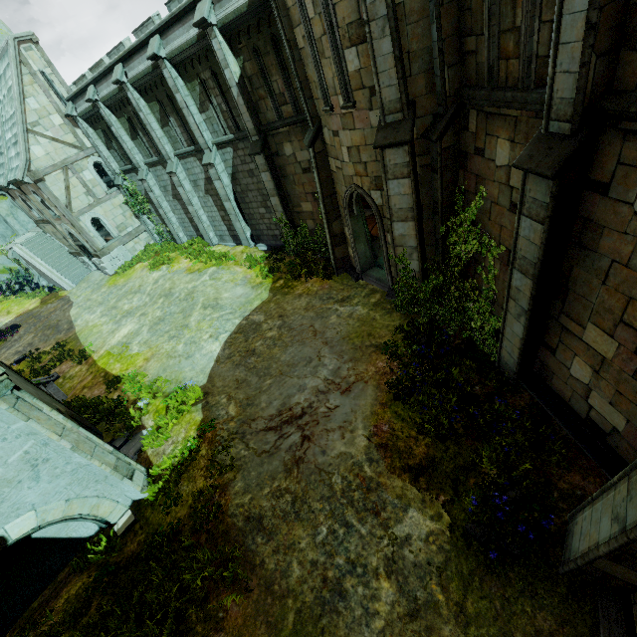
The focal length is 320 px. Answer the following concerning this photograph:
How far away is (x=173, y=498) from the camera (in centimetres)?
806

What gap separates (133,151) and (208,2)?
457 inches

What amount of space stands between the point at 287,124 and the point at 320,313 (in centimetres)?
790

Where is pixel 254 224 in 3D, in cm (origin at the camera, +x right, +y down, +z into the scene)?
(-367, -538, 1820)

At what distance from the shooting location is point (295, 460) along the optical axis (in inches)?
324

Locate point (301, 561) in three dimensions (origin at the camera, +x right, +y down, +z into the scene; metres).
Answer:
(-0.36, 5.04, 6.60)

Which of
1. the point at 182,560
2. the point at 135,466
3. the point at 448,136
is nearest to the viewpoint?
the point at 182,560

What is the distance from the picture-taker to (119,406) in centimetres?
1163

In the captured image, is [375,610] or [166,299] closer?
[375,610]

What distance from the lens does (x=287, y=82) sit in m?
12.1

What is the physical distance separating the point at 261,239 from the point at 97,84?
483 inches

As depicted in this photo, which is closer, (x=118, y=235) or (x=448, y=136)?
(x=448, y=136)

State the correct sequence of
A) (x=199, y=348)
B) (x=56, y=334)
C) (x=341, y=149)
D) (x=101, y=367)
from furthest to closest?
(x=56, y=334)
(x=101, y=367)
(x=199, y=348)
(x=341, y=149)

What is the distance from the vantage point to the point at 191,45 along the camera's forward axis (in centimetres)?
1274

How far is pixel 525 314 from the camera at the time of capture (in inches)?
260

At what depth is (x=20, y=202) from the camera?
2486 centimetres

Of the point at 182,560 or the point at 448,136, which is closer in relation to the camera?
the point at 182,560

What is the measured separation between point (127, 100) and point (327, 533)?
2226 cm

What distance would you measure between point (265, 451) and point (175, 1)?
21.4 m

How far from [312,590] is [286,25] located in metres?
14.0

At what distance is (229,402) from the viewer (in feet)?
33.7

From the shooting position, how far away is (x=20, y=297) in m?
27.2

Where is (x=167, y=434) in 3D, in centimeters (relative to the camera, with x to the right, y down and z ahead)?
(-461, 354, 973)
